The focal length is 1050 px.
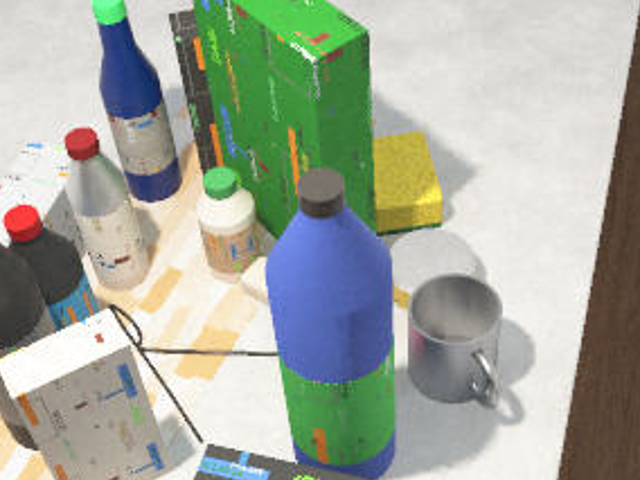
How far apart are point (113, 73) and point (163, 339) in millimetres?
258

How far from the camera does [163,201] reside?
1.12 m

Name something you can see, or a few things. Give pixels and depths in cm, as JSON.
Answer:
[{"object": "bottle", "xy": [134, 104], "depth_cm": 102.5}]

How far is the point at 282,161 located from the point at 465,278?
19.4 cm

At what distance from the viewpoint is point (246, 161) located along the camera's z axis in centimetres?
102.9

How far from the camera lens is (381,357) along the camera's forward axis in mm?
760

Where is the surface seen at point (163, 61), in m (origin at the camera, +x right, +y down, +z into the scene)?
(-0.190, -0.214, 1.284)

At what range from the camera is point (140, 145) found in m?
1.06

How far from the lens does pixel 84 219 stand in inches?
38.03

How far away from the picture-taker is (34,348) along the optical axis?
2.495ft

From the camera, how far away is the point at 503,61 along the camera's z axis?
1.23m

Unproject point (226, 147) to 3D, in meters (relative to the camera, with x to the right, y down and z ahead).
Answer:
(-0.094, -0.092, 1.057)

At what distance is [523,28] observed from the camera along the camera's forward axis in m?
1.27
